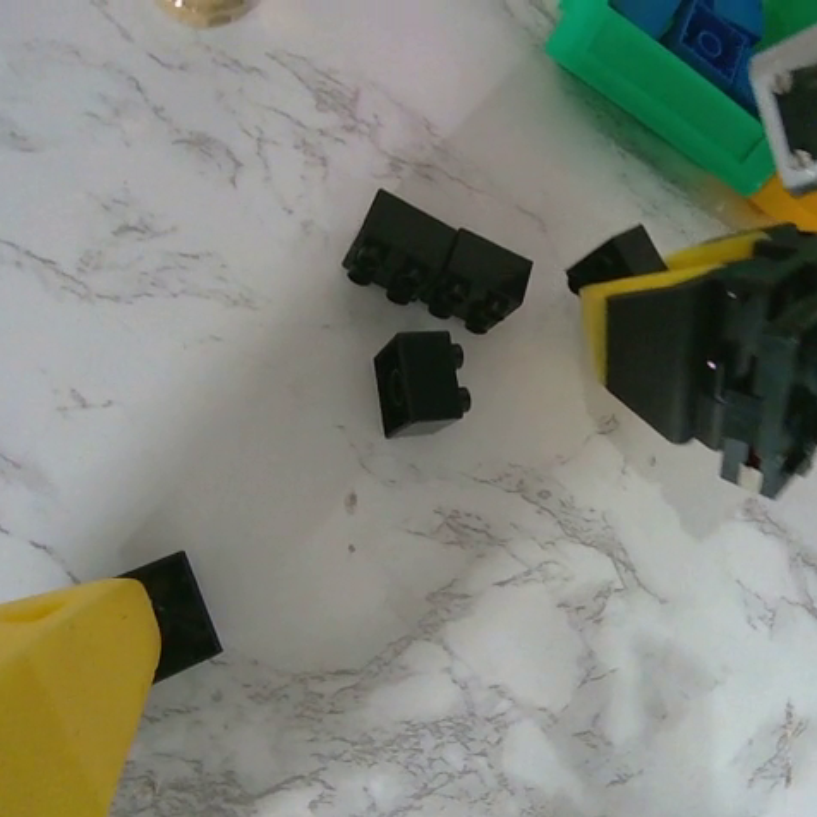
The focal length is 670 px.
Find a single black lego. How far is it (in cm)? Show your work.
Pixel: (170, 610)
Opposite edges: (150, 564), (189, 666)
Apparent size = sqrt((189 - 150)^2 + (666 - 564)^2) = 109 px
True size ≈ 3.1 cm
Distance from the camera = focal length * true size / apparent size = 670 * 3.1 / 109 = 19.1 cm
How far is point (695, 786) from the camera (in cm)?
27.2
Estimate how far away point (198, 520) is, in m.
0.218
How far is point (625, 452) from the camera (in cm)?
29.3
